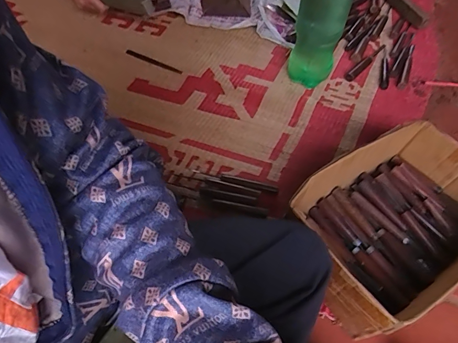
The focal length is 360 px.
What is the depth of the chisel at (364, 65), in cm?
94.8
